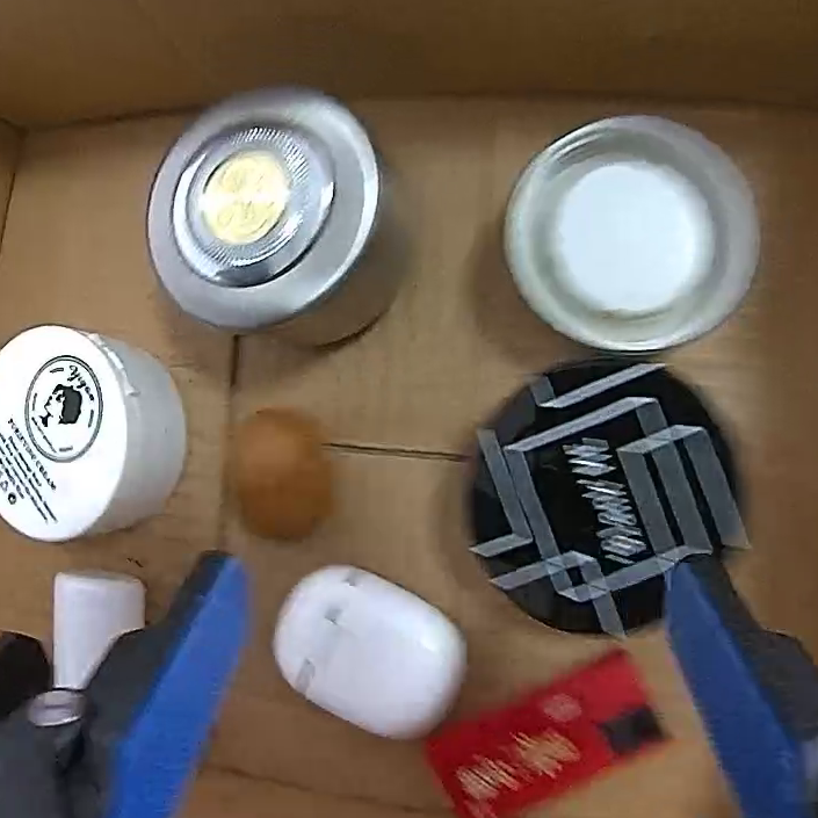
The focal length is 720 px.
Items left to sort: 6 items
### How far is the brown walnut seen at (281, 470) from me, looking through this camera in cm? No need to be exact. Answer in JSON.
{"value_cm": 20}

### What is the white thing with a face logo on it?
It is a tub of cream.

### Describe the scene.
A gripper with blue-padded fingers is held over a cardboard box containing several small items. Among them are a silver spotlight-like object, white containers, a black disc and a red packet. A small brown rounded object lies near the middle.

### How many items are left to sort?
There are 6 items left to sort.

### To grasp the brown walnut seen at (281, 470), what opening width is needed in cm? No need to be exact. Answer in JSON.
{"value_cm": 3}

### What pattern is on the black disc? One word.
Geometric

